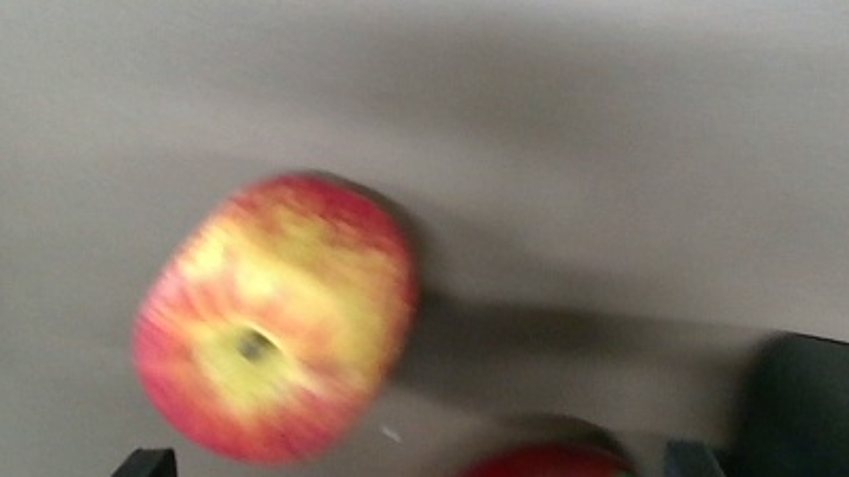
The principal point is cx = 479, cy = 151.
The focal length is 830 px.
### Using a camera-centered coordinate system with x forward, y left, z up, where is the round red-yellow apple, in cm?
(19.9, 4.9, -3.9)

